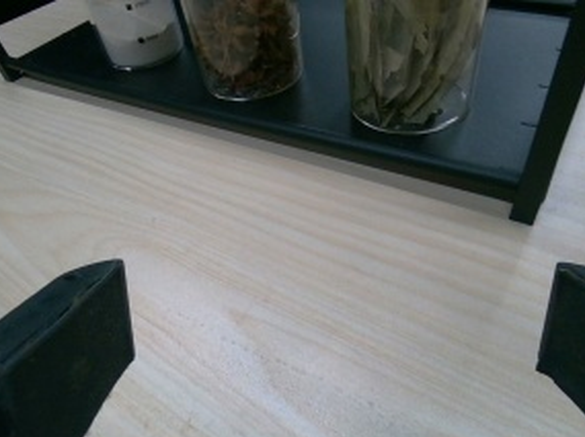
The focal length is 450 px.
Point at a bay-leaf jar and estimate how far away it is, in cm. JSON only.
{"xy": [413, 37], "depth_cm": 19.2}
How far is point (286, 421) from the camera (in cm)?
14.6
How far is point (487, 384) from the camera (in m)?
0.147
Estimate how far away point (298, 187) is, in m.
0.224
